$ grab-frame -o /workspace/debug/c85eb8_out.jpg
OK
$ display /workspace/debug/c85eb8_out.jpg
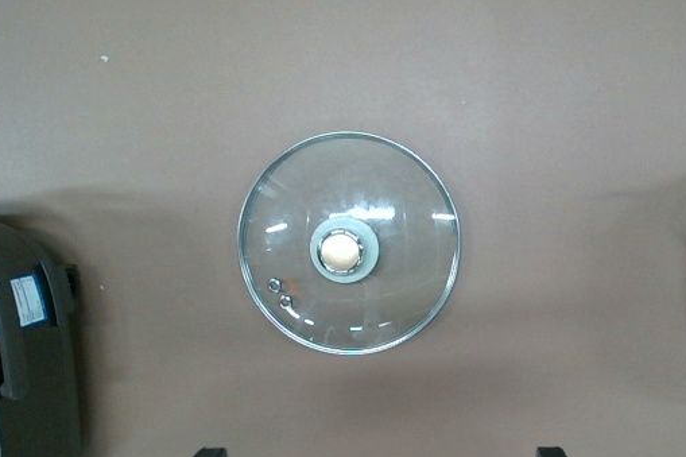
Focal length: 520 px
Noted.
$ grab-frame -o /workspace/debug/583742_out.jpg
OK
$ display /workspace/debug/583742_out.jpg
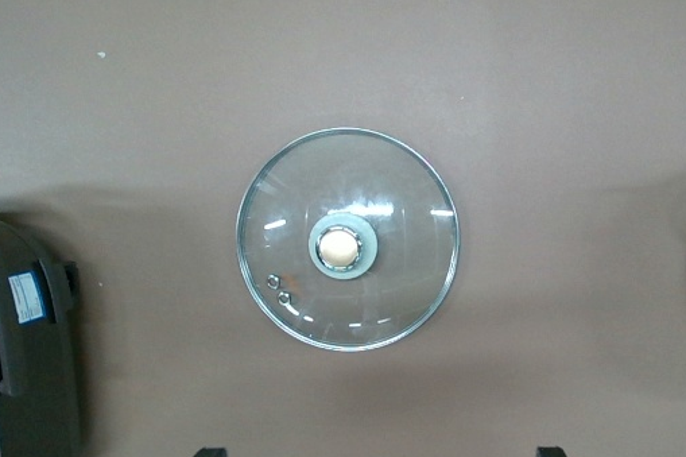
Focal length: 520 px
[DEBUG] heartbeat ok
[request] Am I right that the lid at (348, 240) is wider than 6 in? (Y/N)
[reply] Y
